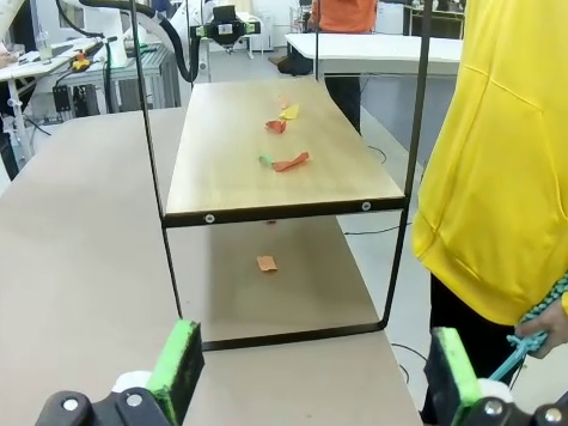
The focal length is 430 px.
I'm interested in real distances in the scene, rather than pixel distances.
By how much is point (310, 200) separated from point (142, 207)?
0.390 metres

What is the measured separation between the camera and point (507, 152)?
51.1cm

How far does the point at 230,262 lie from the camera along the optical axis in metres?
0.539

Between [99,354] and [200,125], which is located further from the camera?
[200,125]

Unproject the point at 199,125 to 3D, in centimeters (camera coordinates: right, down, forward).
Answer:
(-10.1, -10.4, 49.9)

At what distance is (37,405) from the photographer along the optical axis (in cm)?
34.2

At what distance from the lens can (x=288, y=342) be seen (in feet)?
1.395

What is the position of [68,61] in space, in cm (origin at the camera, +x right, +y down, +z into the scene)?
(-129.1, -89.9, 226.0)

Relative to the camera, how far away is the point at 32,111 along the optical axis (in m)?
2.427

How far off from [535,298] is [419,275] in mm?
1282

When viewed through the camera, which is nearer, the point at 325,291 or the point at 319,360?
the point at 319,360

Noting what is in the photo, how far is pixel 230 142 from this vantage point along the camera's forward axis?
1.485 feet

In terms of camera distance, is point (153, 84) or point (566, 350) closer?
point (566, 350)

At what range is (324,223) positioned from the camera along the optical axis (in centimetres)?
61.5

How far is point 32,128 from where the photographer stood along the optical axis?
2.358m

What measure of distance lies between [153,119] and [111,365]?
0.733 meters

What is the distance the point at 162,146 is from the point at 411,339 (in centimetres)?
112.6

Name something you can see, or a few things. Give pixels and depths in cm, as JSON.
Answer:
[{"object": "shelf", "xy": [227, 163], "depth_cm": 41.1}]
